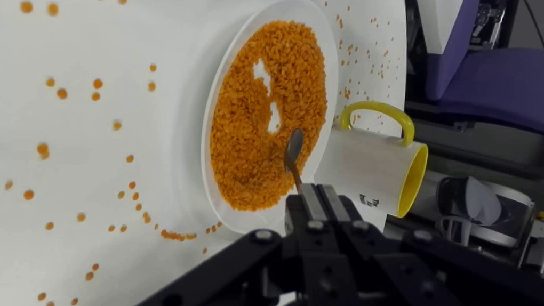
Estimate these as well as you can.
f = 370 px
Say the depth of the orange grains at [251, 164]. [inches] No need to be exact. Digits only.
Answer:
11
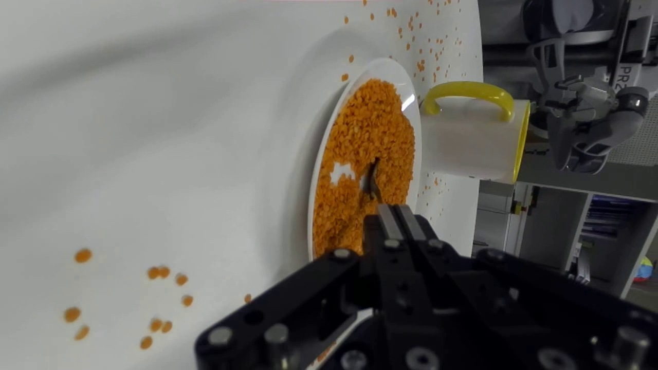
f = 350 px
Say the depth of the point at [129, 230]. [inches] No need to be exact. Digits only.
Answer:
5
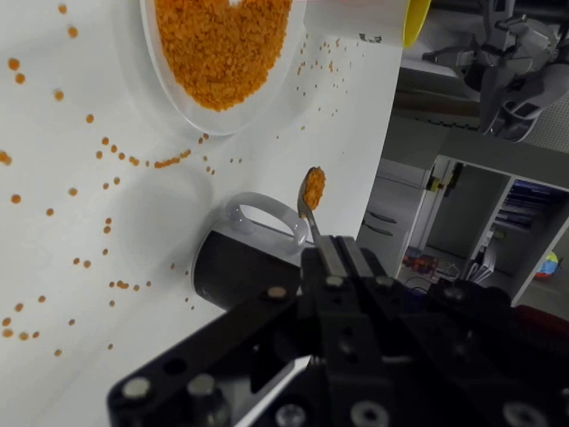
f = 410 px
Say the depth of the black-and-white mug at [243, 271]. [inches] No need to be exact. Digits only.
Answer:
13
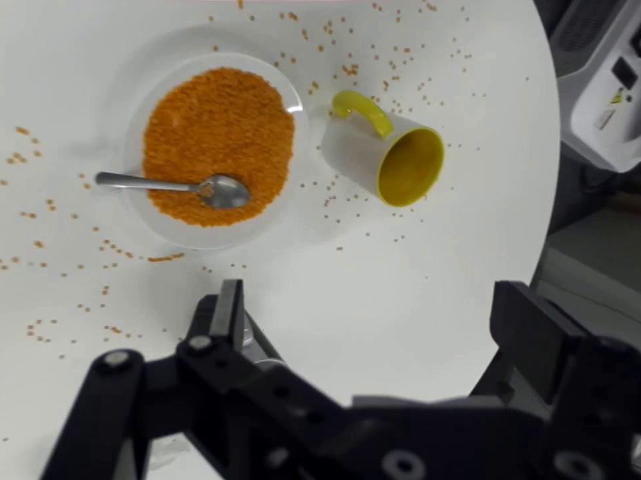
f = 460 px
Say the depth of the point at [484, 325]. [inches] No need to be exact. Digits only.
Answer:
35
